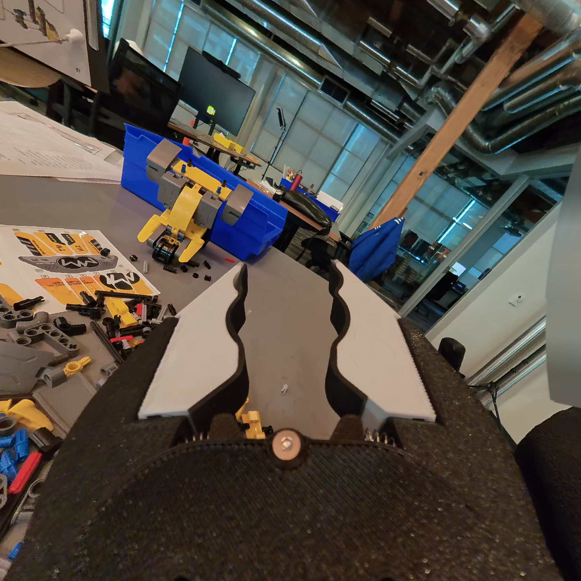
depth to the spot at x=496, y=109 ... 2.83 metres
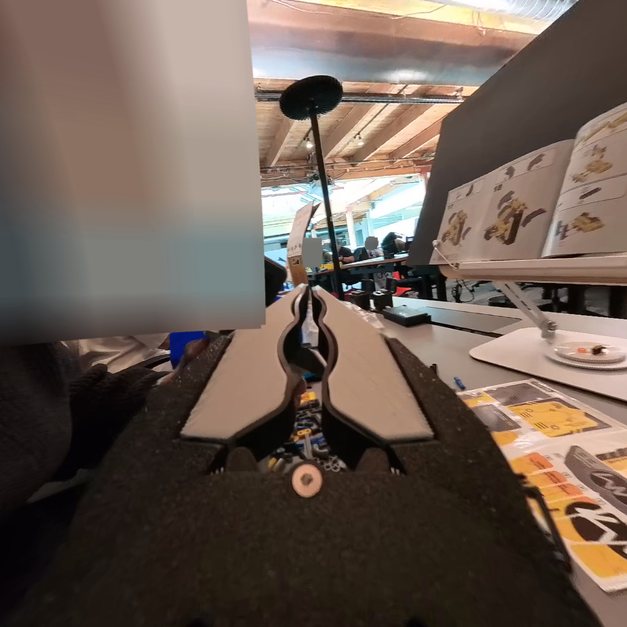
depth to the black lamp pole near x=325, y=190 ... 1.80 metres
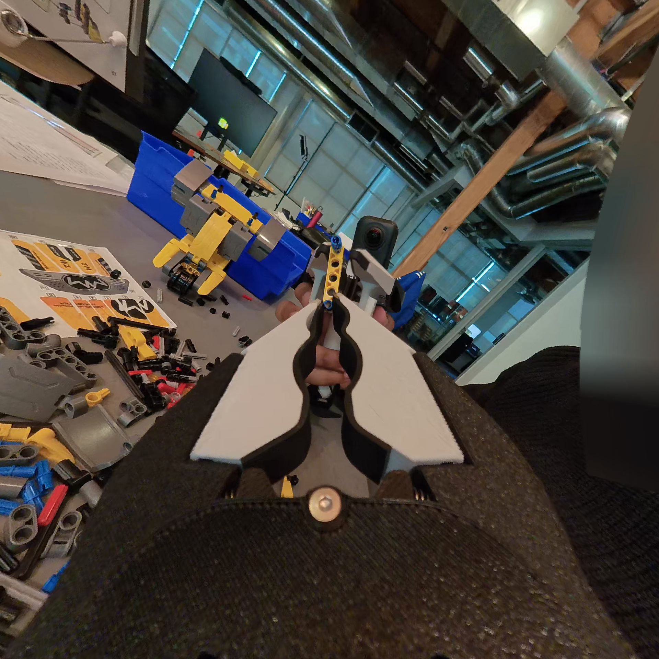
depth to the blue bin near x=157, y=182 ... 0.42 metres
